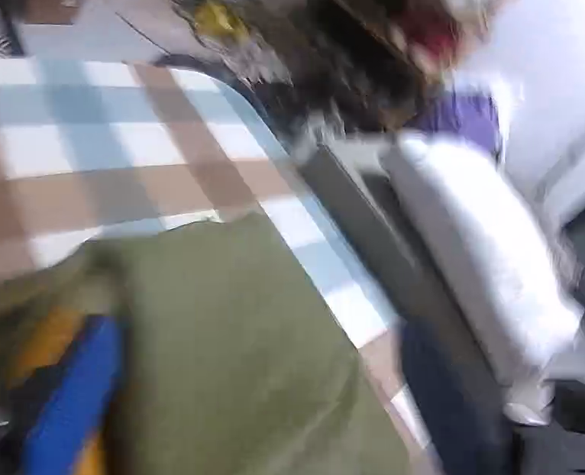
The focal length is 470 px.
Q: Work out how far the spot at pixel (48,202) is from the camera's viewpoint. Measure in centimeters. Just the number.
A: 37
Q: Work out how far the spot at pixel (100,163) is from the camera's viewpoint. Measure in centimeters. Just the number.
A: 44
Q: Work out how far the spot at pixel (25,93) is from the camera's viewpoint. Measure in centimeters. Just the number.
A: 43
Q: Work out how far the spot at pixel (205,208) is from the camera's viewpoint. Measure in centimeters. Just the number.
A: 49
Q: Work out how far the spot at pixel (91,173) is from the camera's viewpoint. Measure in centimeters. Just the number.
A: 42
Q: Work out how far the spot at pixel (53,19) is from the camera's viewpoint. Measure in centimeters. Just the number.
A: 111
